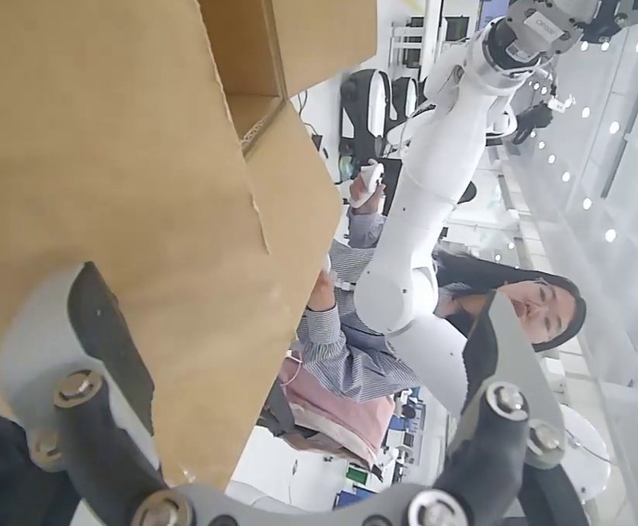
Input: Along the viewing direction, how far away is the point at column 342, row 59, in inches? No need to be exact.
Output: 13
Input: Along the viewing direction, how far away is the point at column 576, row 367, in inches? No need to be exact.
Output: 240
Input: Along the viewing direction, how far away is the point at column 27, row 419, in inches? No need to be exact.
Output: 3
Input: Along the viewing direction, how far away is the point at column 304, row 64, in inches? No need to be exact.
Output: 12
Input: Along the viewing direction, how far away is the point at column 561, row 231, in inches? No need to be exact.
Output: 273
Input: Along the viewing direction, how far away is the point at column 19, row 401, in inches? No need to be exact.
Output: 3
